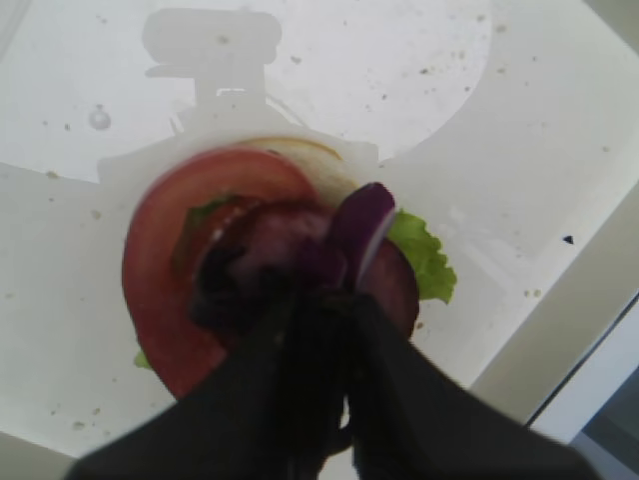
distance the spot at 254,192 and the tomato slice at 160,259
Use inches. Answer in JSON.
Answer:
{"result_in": 1.3}
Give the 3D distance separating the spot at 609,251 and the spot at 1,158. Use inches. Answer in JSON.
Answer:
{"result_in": 8.2}
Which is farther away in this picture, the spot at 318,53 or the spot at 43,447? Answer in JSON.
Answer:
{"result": "spot at 43,447"}
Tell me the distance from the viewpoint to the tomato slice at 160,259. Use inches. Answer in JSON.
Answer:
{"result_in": 5.4}
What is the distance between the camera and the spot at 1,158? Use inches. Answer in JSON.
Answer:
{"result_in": 5.7}
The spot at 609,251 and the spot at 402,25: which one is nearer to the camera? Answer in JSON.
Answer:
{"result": "spot at 402,25"}
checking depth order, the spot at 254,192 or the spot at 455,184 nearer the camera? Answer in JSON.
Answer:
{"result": "spot at 254,192"}
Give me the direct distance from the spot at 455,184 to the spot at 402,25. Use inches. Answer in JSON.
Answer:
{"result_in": 2.2}
